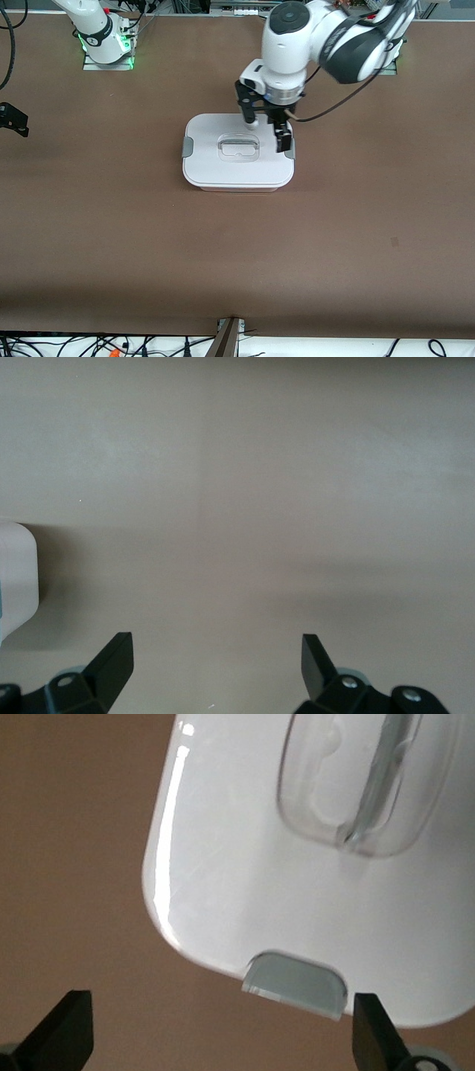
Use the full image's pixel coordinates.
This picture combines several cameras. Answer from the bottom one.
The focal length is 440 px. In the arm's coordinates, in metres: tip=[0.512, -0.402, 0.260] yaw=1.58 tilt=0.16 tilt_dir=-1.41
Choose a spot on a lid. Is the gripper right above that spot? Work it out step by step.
Lid: pixel (225, 841)
Spot straight below the gripper: (266, 911)
Error right in the image ≈ -0.026 m
Error up in the image ≈ 0.044 m
Image right, in the arm's axes = (cos(yaw), sin(yaw)) = (cos(1.58), sin(1.58)) = (-0.009, 1.000)
Image up, in the arm's axes = (-sin(yaw), cos(yaw)) = (-1.000, -0.009)
Move = error right × image right + error up × image up = -0.026 × (-0.009, 1.000) + 0.044 × (-1.000, -0.009) = (-0.044, -0.026) m
New position = tip + move = (0.512, -0.402) + (-0.044, -0.026) = (0.468, -0.428) m
Length of the move = √((-0.044)² + (-0.026)²) = 0.051 m
Lined up (within 0.02 m)? 0.051 ≥ 0.02, so no
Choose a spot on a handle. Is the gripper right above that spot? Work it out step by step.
Handle: pixel (387, 751)
Spot straight below the gripper: (266, 911)
Error right in the image ≈ 0.073 m
Error up in the image ≈ 0.098 m
Image right, in the arm's axes = (cos(yaw), sin(yaw)) = (cos(1.58), sin(1.58)) = (-0.009, 1.000)
Image up, in the arm's axes = (-sin(yaw), cos(yaw)) = (-1.000, -0.009)
Move = error right × image right + error up × image up = 0.073 × (-0.009, 1.000) + 0.098 × (-1.000, -0.009) = (-0.099, 0.072) m
New position = tip + move = (0.512, -0.402) + (-0.099, 0.072) = (0.413, -0.330) m
Length of the move = √((-0.099)² + 0.072²) = 0.122 m
Lined up (within 0.02 m)? 0.122 ≥ 0.02, so no
